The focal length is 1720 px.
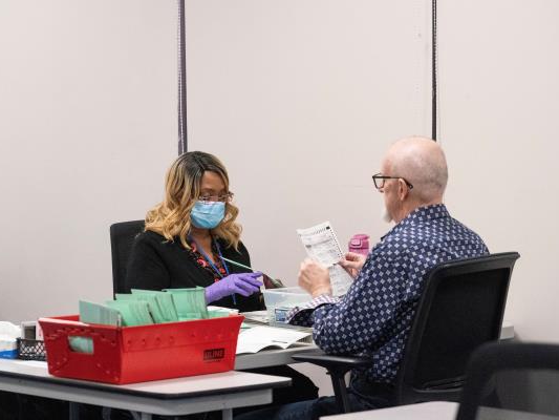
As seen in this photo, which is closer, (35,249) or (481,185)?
(481,185)

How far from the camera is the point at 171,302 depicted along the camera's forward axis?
4.30 m

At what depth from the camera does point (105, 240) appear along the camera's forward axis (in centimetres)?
923

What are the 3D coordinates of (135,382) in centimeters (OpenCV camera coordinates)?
(-35, 42, 415)

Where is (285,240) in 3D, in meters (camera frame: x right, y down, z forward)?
(0.03, 0.14, 8.04)

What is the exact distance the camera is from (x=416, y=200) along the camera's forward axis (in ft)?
16.5

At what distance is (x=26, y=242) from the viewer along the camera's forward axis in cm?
990

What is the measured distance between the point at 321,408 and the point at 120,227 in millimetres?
2195

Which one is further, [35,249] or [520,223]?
[35,249]

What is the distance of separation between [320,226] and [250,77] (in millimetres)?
2838

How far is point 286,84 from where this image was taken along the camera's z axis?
7990 millimetres

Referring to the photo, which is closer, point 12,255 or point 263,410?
point 263,410

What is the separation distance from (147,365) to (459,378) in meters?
0.93

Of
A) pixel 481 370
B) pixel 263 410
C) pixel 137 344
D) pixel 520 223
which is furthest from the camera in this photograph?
pixel 520 223

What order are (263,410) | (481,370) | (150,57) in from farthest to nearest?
(150,57) → (263,410) → (481,370)

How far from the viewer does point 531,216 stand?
6.47 m

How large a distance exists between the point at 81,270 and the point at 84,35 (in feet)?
4.20

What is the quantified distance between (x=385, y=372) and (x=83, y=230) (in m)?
4.99

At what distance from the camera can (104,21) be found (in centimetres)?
917

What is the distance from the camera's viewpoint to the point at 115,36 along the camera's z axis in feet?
29.8

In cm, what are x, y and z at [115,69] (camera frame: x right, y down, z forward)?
(-87, -74, 910)

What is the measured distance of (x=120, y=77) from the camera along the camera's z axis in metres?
9.06

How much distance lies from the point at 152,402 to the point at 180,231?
2549 millimetres
